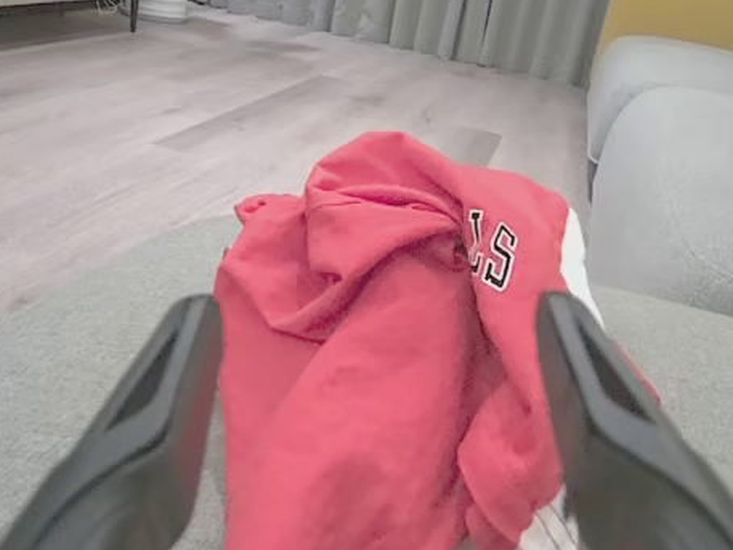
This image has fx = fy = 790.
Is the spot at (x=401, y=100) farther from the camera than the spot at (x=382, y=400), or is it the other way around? spot at (x=401, y=100)
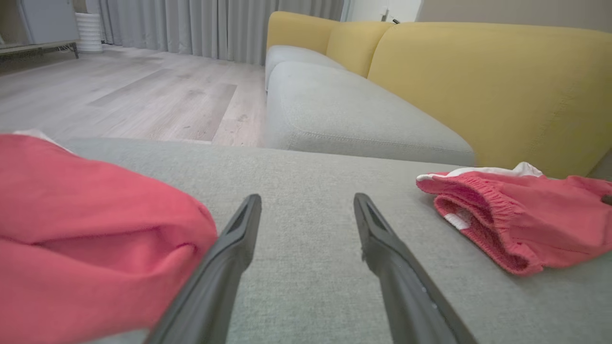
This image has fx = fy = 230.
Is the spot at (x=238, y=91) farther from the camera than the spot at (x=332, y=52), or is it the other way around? spot at (x=332, y=52)
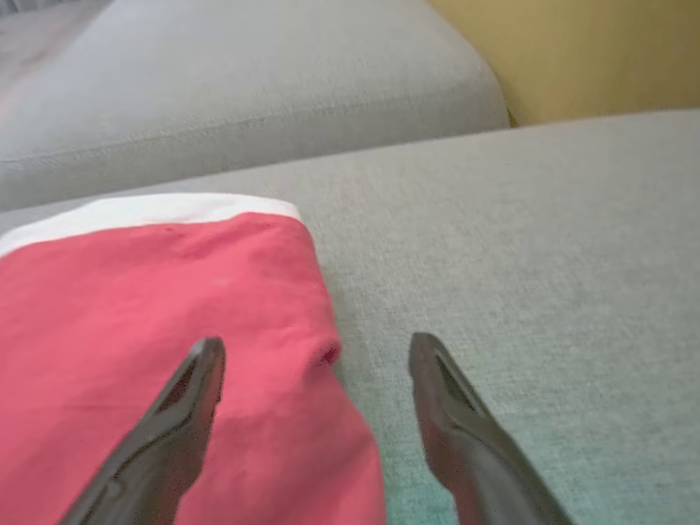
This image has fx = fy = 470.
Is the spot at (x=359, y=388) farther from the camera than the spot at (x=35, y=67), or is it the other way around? spot at (x=35, y=67)
